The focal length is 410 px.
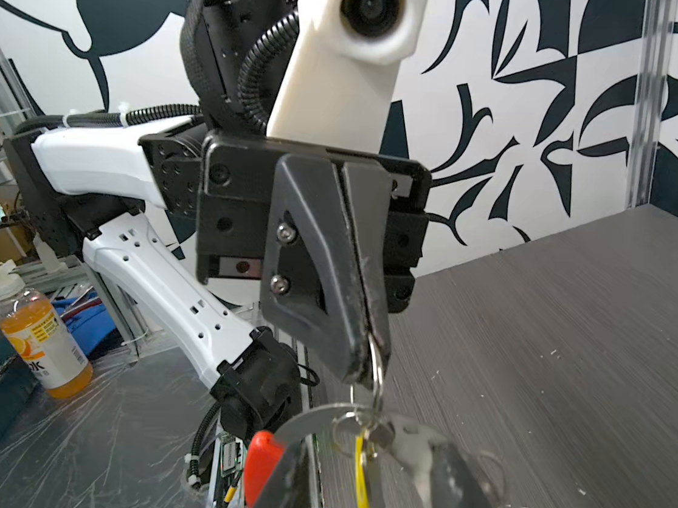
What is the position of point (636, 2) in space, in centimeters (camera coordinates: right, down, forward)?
(52.3, -41.5, 65.2)

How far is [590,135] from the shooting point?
755 mm

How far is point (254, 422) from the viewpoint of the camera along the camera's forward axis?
17.35 inches

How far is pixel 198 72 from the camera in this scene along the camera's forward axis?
229 mm

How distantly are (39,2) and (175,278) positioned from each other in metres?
0.408

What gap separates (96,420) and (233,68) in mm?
611

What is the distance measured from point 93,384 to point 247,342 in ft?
1.312

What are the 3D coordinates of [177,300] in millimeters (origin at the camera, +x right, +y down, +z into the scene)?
(-172, 45, 461)

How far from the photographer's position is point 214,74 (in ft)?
0.737

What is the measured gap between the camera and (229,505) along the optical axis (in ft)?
1.579

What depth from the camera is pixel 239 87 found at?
0.212 m

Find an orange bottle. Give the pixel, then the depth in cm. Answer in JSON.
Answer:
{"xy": [43, 343], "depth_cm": 65.9}

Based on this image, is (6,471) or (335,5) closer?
(335,5)

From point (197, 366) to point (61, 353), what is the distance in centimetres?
35.6

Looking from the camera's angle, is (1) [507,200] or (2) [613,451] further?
(1) [507,200]

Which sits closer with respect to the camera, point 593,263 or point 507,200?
point 593,263

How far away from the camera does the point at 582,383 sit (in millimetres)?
495

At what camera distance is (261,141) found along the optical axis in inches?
6.39
